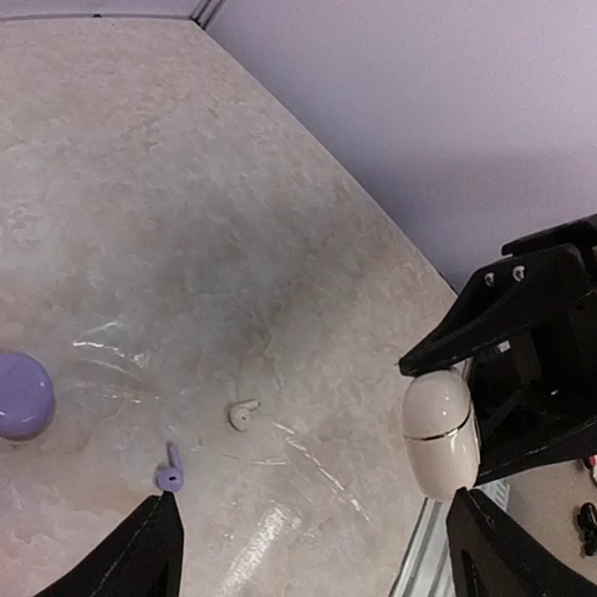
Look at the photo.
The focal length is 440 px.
What's the range from the camera to the white earbud near column 239, row 417 (inches)? 11.9
Lateral offset, tool tip to the white earbud near column 239, row 417 (inches)? left by 2.0
camera to the lilac earbud near column 171, row 478 distance pls
[inches] 9.8
